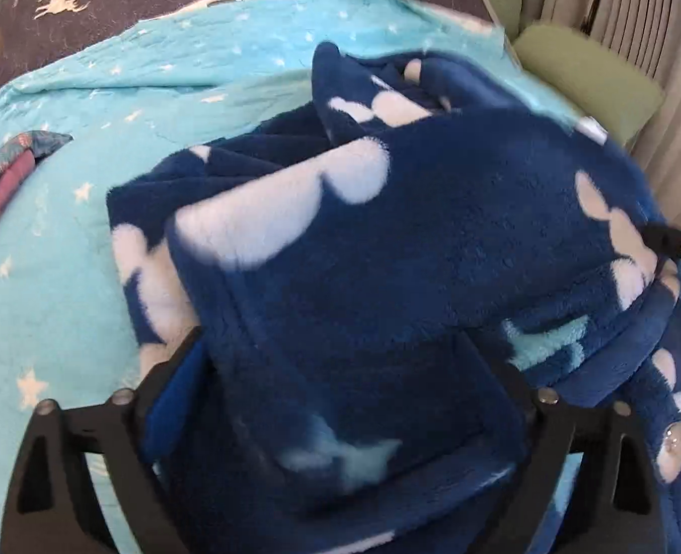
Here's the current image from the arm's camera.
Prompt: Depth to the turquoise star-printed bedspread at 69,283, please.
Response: About 0.119 meters

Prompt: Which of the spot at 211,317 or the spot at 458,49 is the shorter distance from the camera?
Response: The spot at 211,317

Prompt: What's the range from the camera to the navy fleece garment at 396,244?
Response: About 0.104 meters

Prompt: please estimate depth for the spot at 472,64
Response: About 0.206 meters

